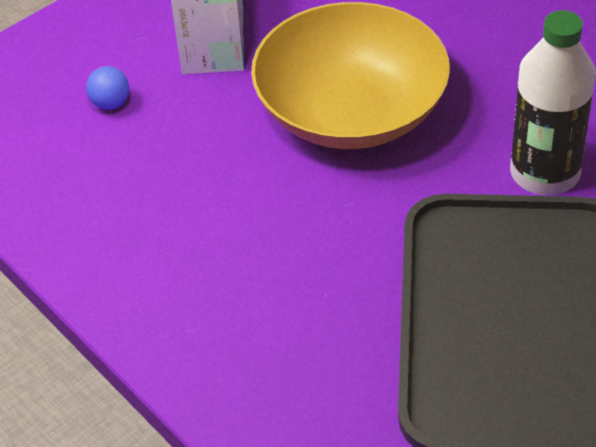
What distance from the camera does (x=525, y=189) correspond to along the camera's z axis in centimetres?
124.1

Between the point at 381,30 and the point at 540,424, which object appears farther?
the point at 381,30

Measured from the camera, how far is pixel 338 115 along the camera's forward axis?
51.43 inches

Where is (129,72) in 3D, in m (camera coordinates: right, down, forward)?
(-0.160, -0.144, 1.363)

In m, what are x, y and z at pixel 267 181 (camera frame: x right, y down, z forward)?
(-0.027, -0.037, 1.262)

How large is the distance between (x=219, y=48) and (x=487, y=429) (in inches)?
18.16

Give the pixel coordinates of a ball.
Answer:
[107, 88]

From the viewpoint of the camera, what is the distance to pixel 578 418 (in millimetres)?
1082

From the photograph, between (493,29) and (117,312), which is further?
(493,29)

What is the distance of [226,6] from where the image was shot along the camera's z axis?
4.255 feet

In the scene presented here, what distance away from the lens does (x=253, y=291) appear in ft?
3.874

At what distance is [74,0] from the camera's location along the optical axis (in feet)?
4.713

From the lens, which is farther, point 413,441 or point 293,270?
point 293,270

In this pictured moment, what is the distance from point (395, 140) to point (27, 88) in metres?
0.353

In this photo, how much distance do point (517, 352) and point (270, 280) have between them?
212mm

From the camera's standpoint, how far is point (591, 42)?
1.361m

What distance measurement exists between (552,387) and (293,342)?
8.12 inches

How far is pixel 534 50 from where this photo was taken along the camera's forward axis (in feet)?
3.796
